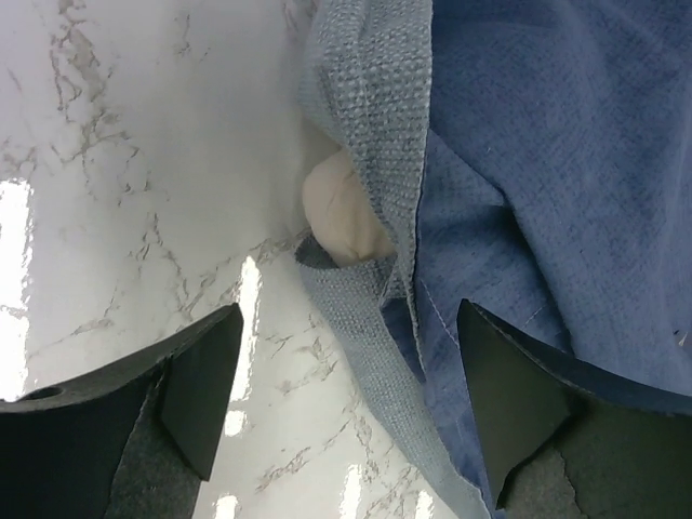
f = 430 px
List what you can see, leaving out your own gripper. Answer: Blue cloth with grey trim, rounded cream object, marbled surface
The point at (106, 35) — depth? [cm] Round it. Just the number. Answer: 18
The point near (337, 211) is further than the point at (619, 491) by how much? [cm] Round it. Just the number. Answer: 13
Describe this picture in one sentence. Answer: Two dark gripper fingers reach over a shiny white marbled surface toward a crumpled blue cloth with a grey woven border, with a rounded cream-coloured object peeking out from under its edge.
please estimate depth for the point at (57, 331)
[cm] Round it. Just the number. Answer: 19
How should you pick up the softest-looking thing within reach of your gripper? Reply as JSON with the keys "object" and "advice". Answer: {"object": "blue fabric with grey woven edging", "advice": "Pinch a raised fold or the grey edge gently, then lift slowly so whatever is tucked under it isn't dragged along."}
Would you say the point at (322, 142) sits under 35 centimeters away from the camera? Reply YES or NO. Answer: YES
